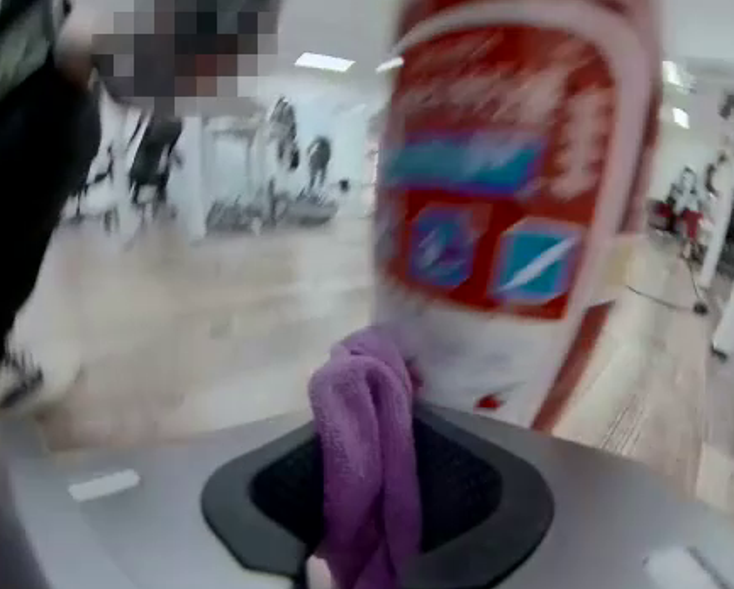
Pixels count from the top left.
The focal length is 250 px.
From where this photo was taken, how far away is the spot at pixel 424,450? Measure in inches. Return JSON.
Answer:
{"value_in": 3.4}
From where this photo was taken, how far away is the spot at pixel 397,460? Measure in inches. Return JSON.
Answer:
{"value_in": 3.3}
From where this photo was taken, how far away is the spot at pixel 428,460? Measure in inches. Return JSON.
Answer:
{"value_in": 3.3}
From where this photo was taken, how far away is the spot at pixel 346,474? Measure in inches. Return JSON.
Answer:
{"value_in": 3.0}
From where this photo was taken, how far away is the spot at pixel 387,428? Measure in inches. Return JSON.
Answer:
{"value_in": 3.4}
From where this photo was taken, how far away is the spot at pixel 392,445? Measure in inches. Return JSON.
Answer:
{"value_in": 3.3}
